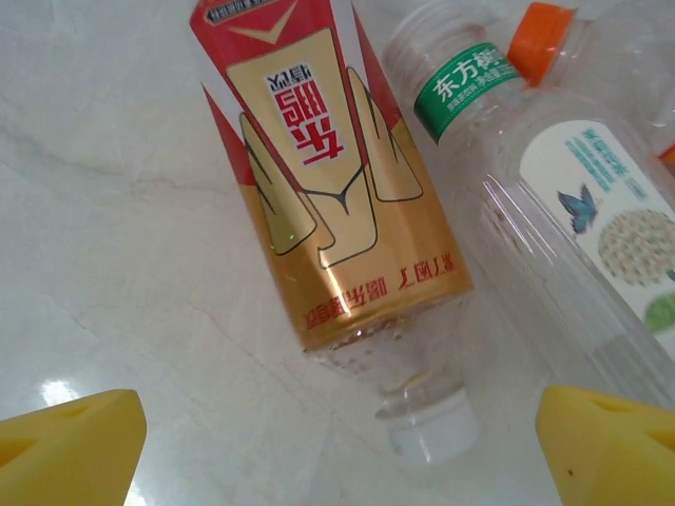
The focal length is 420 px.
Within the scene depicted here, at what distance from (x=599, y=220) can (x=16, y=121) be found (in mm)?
280

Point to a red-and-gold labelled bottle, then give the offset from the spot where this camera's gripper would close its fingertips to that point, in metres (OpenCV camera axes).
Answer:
[327,179], offset (-0.003, -0.058, 0.037)

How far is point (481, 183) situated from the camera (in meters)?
0.141

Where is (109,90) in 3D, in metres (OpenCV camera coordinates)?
(-0.121, -0.089, 0.223)

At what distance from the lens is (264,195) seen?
0.454 feet

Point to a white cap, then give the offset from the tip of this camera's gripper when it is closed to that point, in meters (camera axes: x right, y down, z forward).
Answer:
(431,430), offset (0.029, 0.019, 0.034)

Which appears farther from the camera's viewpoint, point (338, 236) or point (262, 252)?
point (262, 252)

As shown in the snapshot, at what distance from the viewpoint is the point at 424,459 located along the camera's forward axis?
12.8 cm

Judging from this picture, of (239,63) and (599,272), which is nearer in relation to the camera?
(599,272)

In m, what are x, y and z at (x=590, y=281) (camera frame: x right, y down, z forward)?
(0.076, 0.008, 0.121)

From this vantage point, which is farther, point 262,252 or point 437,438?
point 262,252

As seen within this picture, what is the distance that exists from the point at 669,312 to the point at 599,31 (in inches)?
4.31

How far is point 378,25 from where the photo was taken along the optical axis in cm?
21.5

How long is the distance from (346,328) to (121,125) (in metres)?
0.175

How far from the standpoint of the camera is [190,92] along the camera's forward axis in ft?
0.715

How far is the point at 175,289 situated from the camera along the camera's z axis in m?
0.195

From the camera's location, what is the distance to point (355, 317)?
0.398 ft

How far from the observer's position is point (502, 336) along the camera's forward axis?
17.6 cm
